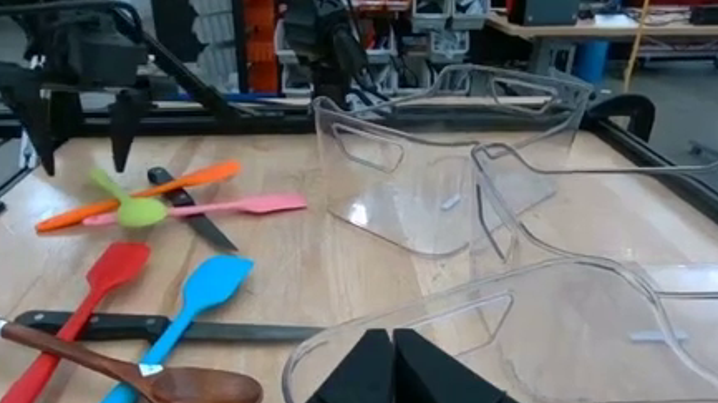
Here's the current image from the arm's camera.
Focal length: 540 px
<question>A horizontal line sweeps up the photo from the bottom edge. Which of the brown spoon at 203,395 or the blue spatula at 213,282 does it touch first?
[A] the blue spatula [B] the brown spoon</question>
<answer>B</answer>
<question>Which side edge, right or left, could the brown spoon at 203,395 reach with the shorter sideways trip?
[A] right [B] left</question>
<answer>B</answer>
<question>Would moving the pink utensil at 264,204 leftward in the camera view bring it horizontally closer to the red spatula at 118,266?
[A] yes [B] no</question>
<answer>A</answer>
<question>In the camera's view, should the gripper head right or left to get from the pink utensil at 264,204 to the red spatula at 118,266?
[A] left [B] right</question>
<answer>A</answer>
<question>Starting at the middle of the photo, does the path to the blue spatula at 213,282 head away from or towards the left border?
[A] away from [B] towards</question>
<answer>B</answer>
